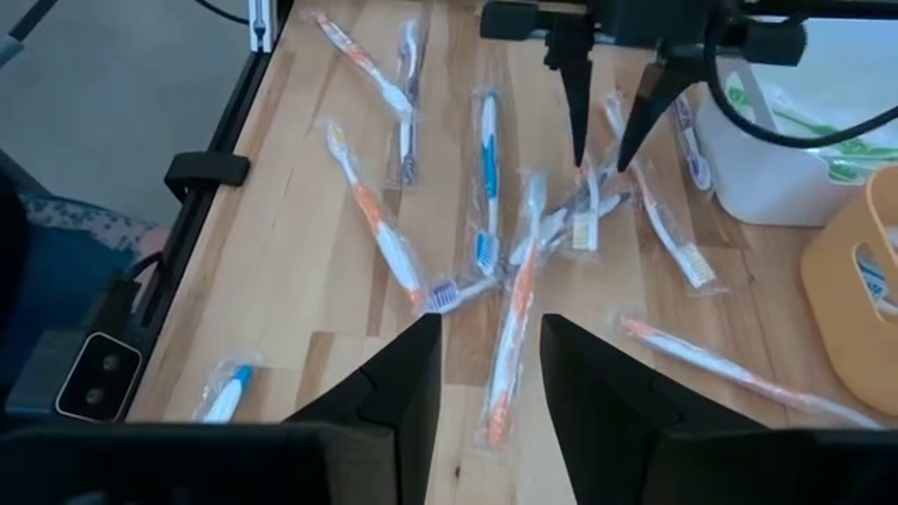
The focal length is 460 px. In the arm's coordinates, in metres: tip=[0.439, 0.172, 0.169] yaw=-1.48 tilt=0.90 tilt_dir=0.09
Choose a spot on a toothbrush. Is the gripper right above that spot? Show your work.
Toothbrush: pixel (394, 250)
Where the gripper would land: (464, 446)
Offset right in the picture: about -0.045 m
Offset up in the picture: about 0.116 m
Picture right, in the arm's axes = (cos(yaw), sin(yaw)) = (cos(-1.48), sin(-1.48)) = (0.091, -0.996)
Picture up, in the arm's axes = (-sin(yaw), cos(yaw)) = (0.996, 0.091)
Move = offset right * picture right + offset up * picture up = -0.045 * (0.091, -0.996) + 0.116 * (0.996, 0.091) = (0.111, 0.055) m
New position = tip + move = (0.439, 0.172) + (0.111, 0.055) = (0.550, 0.227) m
Distance to move = sqrt(0.111^2 + 0.055^2) = 0.124 m
Lined up (within 0.02 m)? 0.124 >= 0.02, so no
